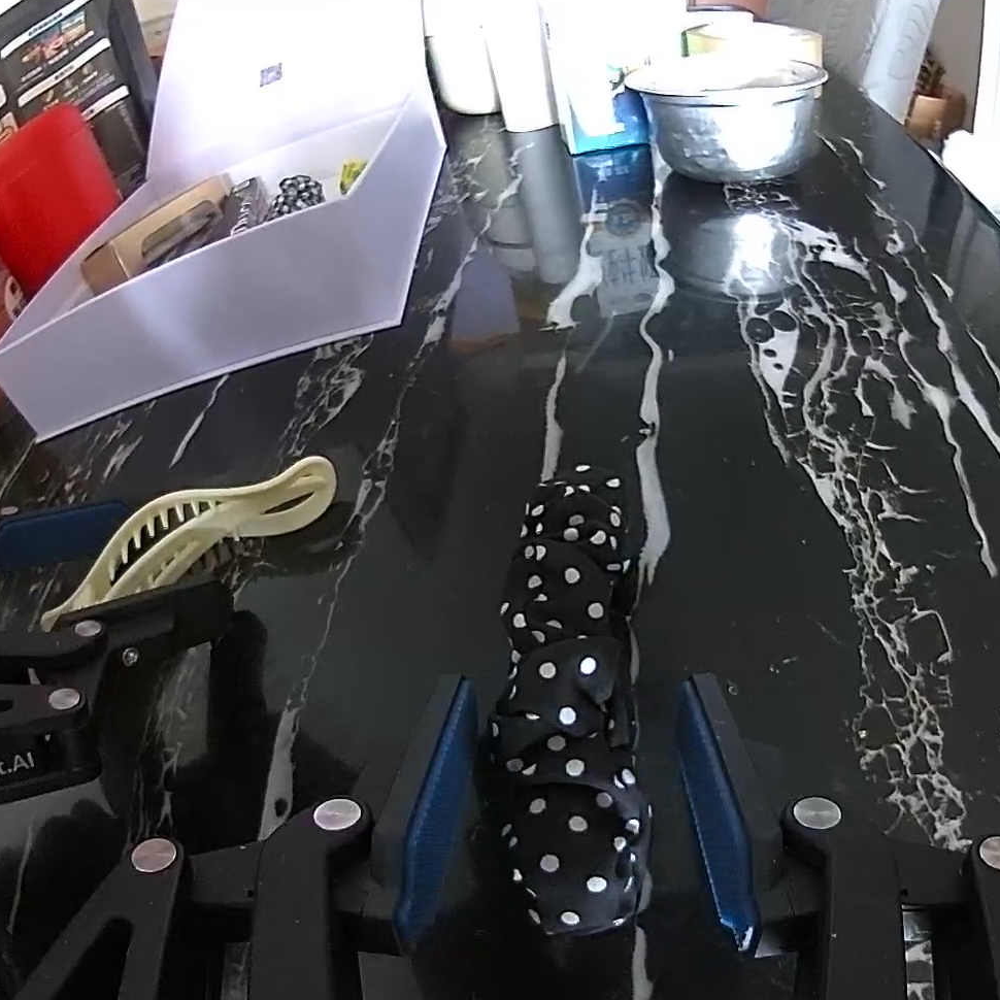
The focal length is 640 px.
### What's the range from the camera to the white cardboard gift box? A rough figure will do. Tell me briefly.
Its depth is about 323 mm.

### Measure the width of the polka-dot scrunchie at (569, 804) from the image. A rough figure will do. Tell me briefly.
Best guess: 25 mm.

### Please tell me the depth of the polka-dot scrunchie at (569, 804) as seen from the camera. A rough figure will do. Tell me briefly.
Its depth is about 97 mm.

